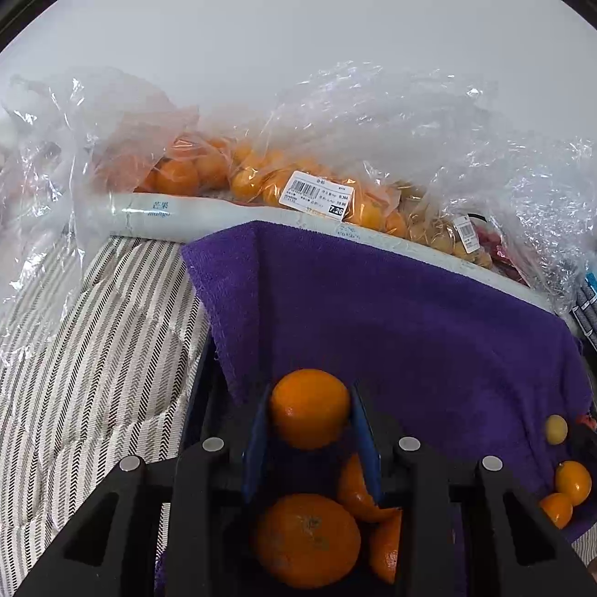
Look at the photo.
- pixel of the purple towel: (406,330)
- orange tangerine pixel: (311,406)
